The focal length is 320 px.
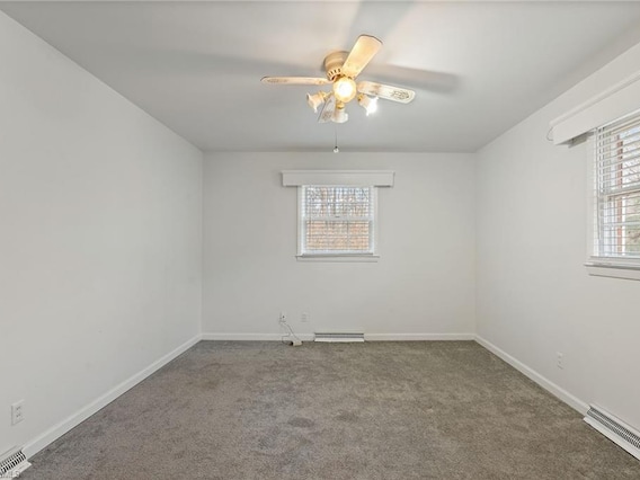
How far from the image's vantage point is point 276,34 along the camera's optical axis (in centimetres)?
179

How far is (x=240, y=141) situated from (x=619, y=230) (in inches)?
136

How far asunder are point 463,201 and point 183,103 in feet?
10.8

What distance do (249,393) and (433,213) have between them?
9.53ft

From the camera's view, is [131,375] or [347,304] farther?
[347,304]

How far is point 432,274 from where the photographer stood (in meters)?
4.00

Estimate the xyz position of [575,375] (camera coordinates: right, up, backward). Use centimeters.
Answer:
(188, -100, -229)

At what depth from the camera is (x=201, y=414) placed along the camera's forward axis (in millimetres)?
2300

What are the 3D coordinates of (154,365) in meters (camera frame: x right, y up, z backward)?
(-1.54, -1.18, -3.09)

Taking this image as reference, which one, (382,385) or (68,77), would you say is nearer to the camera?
(68,77)

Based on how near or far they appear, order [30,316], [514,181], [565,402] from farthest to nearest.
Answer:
1. [514,181]
2. [565,402]
3. [30,316]

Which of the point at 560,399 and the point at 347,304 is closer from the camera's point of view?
the point at 560,399

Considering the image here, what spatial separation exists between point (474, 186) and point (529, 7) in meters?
2.65

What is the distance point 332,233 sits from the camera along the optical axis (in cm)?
410

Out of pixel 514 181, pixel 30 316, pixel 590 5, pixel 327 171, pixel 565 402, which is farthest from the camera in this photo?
pixel 327 171

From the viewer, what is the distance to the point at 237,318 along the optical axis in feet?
13.4

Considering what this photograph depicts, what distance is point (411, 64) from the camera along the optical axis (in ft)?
6.74

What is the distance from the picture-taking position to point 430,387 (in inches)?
105

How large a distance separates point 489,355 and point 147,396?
10.8 feet

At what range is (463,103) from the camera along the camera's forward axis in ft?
8.49

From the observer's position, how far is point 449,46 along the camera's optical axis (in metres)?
1.85

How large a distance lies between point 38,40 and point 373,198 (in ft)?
10.5

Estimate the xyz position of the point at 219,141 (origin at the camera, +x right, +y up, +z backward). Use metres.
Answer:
(-1.14, 1.12, -3.72)
